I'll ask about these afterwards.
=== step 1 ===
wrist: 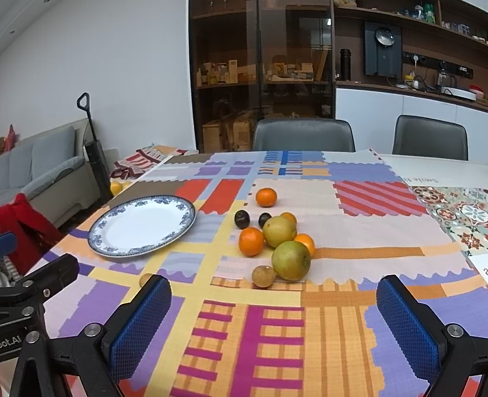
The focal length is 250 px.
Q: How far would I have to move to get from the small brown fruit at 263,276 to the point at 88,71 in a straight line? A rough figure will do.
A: approx. 237cm
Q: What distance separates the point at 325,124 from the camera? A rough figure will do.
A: approx. 85cm
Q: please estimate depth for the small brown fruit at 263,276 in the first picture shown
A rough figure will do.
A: approx. 28cm
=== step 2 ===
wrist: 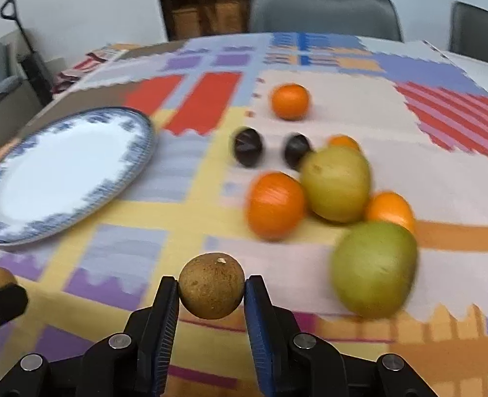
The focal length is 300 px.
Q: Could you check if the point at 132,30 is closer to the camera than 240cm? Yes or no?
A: yes
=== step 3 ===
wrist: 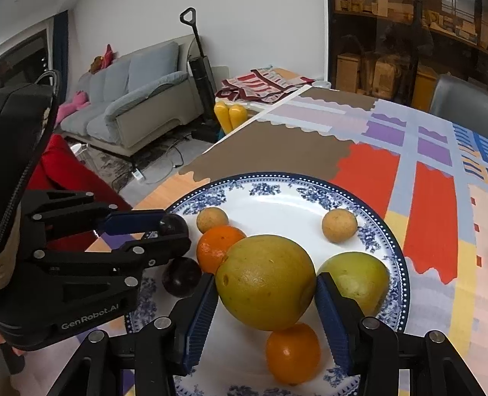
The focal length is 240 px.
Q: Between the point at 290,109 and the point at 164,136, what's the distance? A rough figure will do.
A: approx. 190cm
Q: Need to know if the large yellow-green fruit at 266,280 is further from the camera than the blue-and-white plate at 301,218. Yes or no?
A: no
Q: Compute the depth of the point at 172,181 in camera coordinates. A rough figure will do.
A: approx. 27cm
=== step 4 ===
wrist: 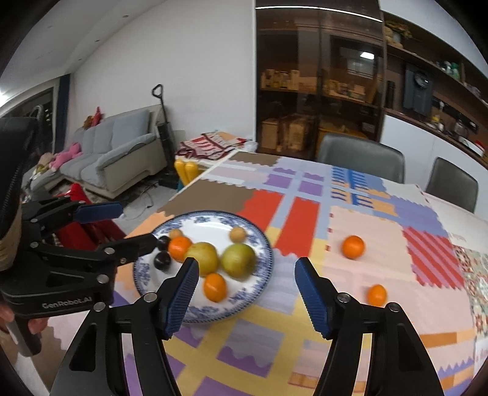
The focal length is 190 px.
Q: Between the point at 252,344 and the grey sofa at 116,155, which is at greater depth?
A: the grey sofa at 116,155
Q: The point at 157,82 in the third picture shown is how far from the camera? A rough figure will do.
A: approx. 154cm
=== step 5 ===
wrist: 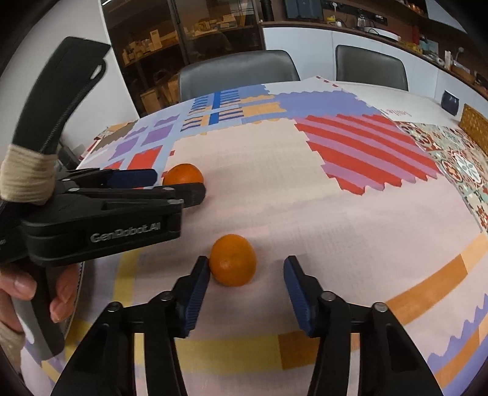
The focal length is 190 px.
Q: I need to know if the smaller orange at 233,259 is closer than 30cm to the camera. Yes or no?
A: yes
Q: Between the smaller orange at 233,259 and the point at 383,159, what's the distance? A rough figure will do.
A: approx. 21cm
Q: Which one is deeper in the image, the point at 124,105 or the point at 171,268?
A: the point at 124,105
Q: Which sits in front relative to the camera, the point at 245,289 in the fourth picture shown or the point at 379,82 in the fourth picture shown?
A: the point at 245,289 in the fourth picture shown
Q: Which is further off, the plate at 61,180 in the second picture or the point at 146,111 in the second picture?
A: the point at 146,111 in the second picture
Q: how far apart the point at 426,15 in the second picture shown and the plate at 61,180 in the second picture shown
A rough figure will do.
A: approx. 127cm
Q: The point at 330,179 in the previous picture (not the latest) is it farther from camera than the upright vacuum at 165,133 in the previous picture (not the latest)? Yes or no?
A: no
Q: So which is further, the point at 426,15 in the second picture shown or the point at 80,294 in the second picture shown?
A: the point at 426,15 in the second picture shown
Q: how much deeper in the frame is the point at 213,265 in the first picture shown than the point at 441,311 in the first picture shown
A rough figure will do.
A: approx. 14cm
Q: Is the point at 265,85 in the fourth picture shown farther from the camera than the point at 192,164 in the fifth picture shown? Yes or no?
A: yes
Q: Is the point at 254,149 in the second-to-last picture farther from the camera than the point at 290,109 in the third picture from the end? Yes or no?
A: yes
